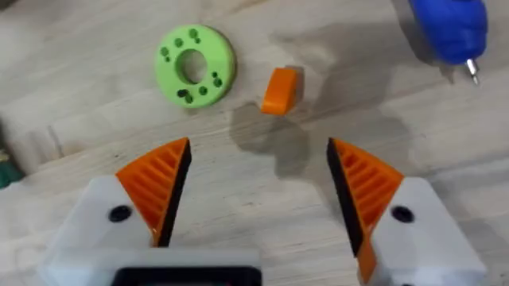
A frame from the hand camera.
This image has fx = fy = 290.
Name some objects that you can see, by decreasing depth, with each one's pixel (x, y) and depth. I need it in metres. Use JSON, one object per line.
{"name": "dark green object", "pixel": [9, 171], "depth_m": 0.395}
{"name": "green plastic ring", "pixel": [216, 50], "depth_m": 0.305}
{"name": "blue screwdriver", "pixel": [456, 30], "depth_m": 0.240}
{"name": "orange plastic block", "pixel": [279, 98], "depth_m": 0.236}

